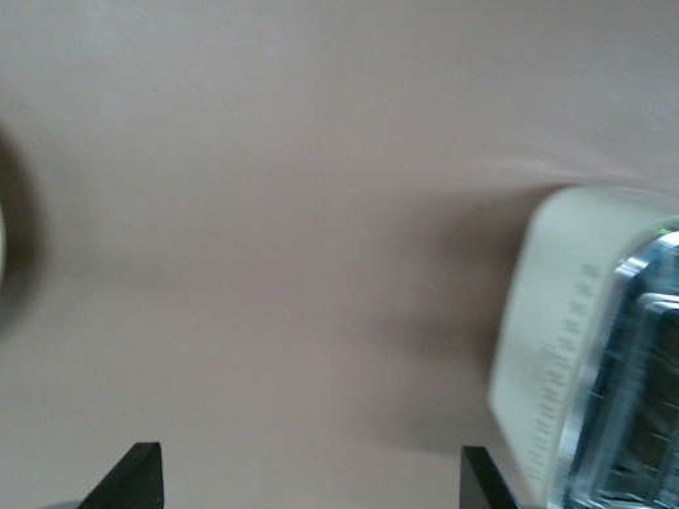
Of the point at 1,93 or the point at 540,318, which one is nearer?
the point at 540,318

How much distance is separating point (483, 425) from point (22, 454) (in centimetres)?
49.6

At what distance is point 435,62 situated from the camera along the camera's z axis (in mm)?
432

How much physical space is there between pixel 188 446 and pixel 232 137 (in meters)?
0.327

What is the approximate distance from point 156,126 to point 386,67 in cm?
20.6

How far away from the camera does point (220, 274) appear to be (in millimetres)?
486

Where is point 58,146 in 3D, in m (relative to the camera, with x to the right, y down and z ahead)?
(-0.252, -0.097, 0.460)

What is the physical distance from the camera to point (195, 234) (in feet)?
1.564

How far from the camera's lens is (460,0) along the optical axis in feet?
1.377

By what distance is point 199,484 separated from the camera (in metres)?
0.550

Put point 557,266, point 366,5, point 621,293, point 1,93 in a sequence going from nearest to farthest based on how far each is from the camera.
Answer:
point 621,293 < point 557,266 < point 366,5 < point 1,93

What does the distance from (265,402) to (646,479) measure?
1.122 ft

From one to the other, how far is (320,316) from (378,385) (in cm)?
9.4

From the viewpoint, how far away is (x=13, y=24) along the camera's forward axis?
0.434 meters

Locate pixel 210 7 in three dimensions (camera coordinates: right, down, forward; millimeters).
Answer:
(-107, -204, 426)

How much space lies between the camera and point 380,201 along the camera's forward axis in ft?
1.522

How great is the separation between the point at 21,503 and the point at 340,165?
20.37 inches

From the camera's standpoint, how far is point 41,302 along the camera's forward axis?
1.640ft

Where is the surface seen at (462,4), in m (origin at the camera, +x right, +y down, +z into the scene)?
(0.101, -0.205, 0.420)

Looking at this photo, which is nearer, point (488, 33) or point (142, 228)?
point (488, 33)

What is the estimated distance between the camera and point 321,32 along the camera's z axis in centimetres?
42.9

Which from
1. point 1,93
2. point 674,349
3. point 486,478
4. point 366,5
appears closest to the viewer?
point 486,478

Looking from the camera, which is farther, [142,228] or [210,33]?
[142,228]
